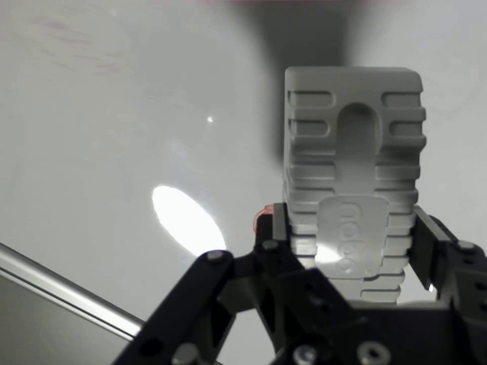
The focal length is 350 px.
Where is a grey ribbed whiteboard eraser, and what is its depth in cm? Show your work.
Pixel: (354, 137)
Endpoints: (284, 183), (415, 185)
Size in the image = √((415 − 284)² + (185 − 183)²) = 131 px
Actual size ≈ 5.5 cm
Distance = focal length × actual size / size in the image = 350 × 5.5 / 131 = 14.7 cm
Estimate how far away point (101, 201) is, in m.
0.255
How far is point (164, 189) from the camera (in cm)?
26.0
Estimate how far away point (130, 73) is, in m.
0.221
